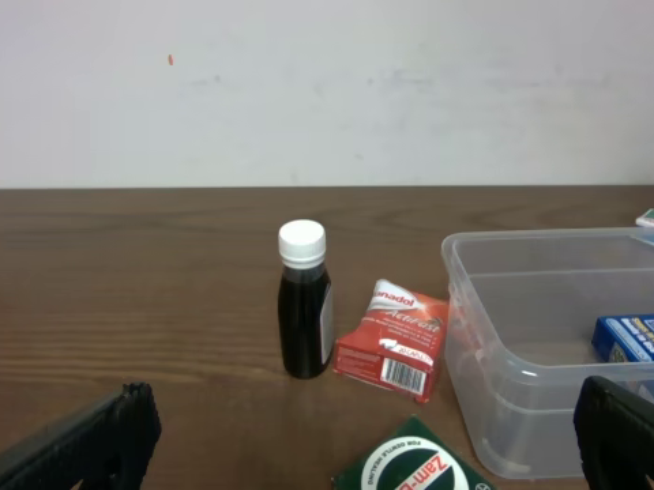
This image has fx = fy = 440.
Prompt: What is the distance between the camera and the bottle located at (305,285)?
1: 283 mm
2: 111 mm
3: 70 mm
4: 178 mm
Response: 1

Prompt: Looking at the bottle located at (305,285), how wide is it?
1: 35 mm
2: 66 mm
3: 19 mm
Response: 1

